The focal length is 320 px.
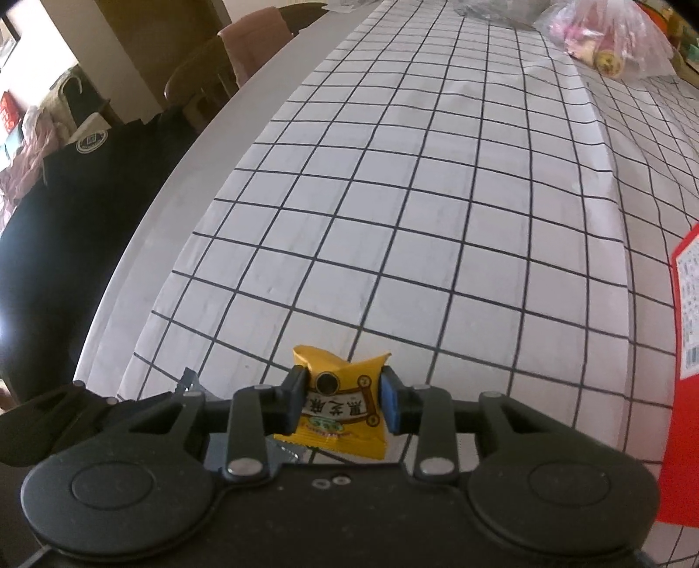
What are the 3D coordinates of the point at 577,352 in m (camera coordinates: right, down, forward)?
(0.141, 0.033, 0.158)

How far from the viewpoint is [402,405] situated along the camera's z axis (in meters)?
0.096

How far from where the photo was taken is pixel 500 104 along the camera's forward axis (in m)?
0.261

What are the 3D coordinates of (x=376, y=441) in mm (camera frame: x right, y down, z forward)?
(14, 62, 131)

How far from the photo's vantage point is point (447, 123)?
0.258 meters

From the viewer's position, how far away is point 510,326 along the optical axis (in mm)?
175

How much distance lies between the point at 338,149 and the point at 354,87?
116mm

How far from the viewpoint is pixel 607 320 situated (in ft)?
0.522

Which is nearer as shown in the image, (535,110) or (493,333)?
(493,333)

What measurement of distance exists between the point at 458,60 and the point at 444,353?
367mm

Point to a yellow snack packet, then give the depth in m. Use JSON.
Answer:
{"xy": [340, 410], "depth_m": 0.132}

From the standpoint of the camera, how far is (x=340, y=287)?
0.208m

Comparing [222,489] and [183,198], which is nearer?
[222,489]

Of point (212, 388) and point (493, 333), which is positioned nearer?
point (493, 333)

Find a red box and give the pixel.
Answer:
(685,370)

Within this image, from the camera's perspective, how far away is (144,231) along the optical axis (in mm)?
282

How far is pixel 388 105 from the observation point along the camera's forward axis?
0.286 m

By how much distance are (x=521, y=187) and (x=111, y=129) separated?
70.0 cm

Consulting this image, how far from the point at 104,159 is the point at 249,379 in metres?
0.560
